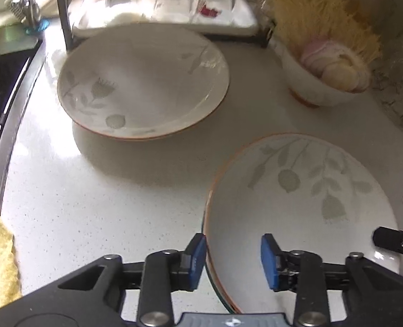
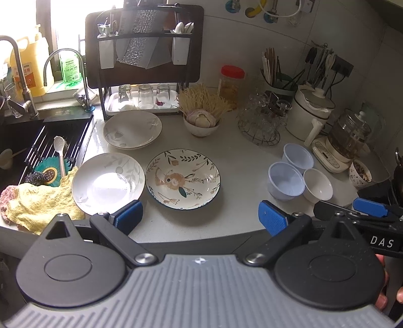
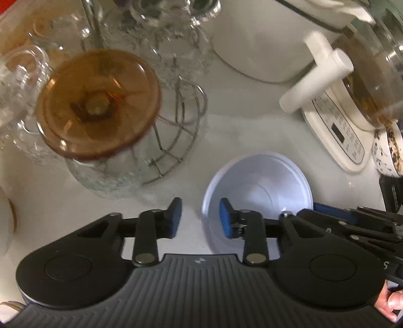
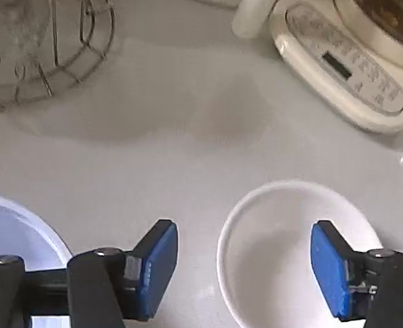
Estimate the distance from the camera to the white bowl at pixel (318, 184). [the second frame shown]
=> Approx. 53.3 centimetres
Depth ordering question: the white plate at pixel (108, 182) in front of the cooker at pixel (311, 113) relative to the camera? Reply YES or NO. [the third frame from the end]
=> YES
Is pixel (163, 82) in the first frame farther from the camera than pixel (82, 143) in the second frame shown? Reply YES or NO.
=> NO
